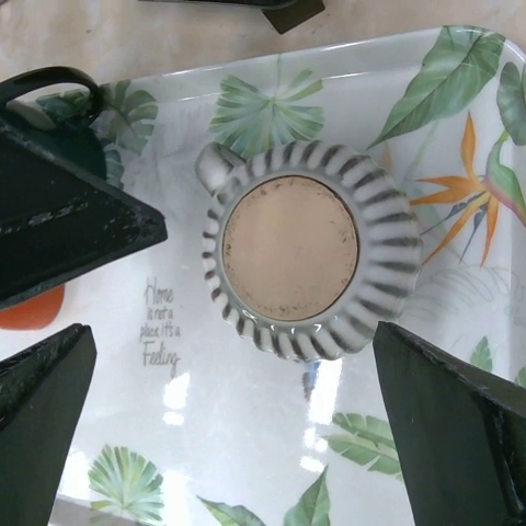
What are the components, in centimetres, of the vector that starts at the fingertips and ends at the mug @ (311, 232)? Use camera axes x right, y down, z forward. 3.0, -3.4, 4.0
